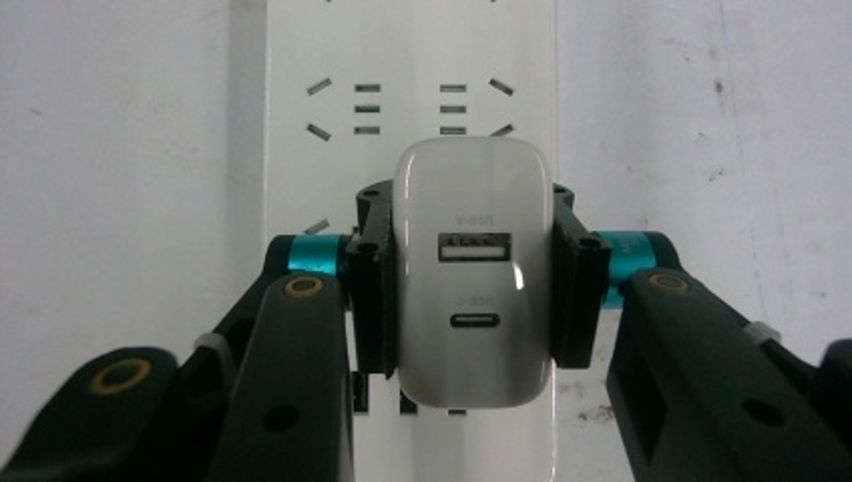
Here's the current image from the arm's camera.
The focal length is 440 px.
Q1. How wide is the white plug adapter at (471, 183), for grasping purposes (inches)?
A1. About 1.2 in

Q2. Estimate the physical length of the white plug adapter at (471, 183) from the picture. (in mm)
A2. About 56 mm

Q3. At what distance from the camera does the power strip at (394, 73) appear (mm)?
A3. About 129 mm

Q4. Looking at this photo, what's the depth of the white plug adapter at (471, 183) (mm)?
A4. About 90 mm

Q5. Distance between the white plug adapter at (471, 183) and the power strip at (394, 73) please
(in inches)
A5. About 2.2 in

